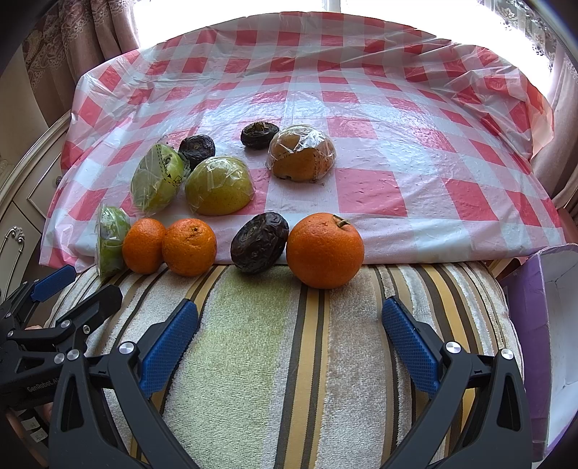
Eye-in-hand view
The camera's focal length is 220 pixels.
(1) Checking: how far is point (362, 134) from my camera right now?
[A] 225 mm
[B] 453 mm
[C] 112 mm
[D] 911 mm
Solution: [A]
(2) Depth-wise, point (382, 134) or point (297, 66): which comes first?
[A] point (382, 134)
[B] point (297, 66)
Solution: [A]
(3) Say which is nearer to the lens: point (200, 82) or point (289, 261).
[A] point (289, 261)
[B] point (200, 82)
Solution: [A]
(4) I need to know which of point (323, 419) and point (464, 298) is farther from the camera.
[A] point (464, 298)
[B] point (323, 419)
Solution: [A]
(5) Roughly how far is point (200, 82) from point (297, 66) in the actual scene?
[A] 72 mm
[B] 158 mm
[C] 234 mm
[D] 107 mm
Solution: [C]
